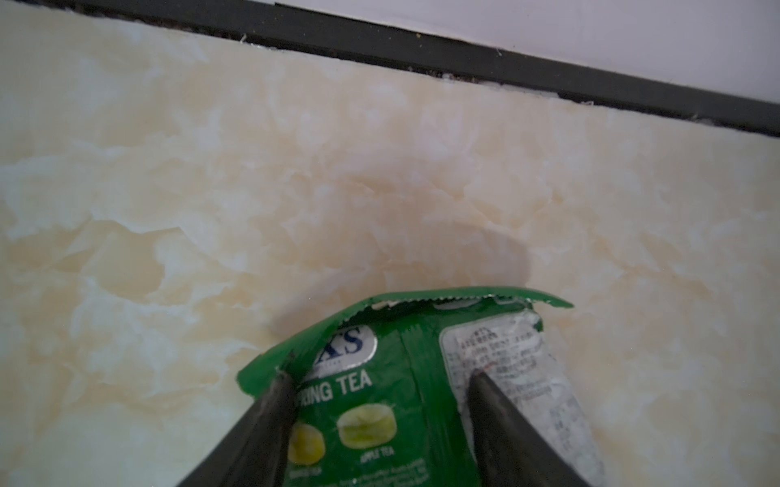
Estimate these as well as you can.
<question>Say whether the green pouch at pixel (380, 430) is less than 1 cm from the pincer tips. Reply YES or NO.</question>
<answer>NO</answer>
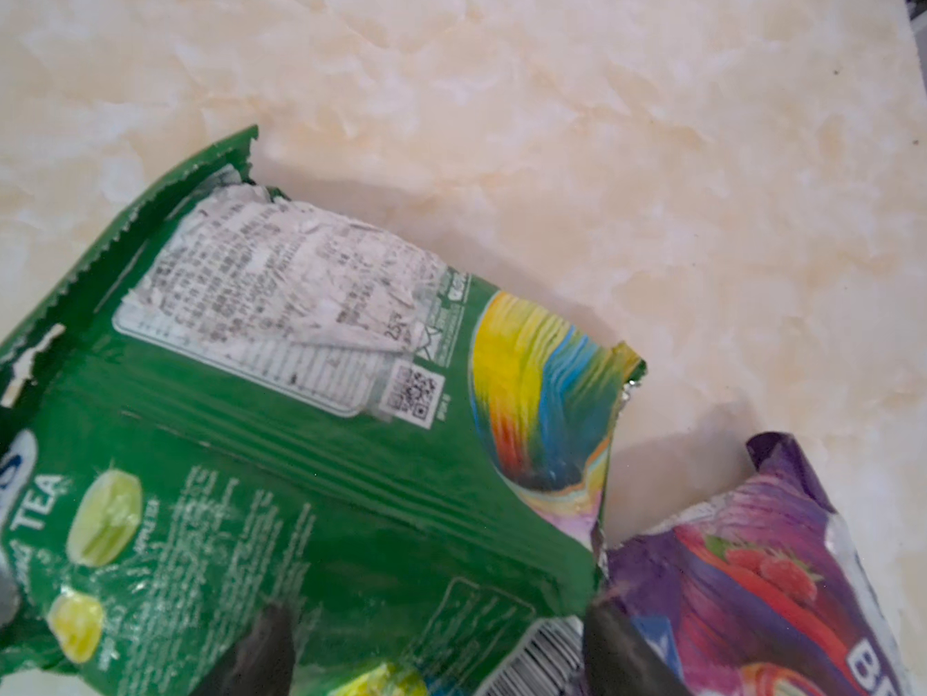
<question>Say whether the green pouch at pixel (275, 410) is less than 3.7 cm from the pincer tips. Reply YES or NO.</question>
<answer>NO</answer>
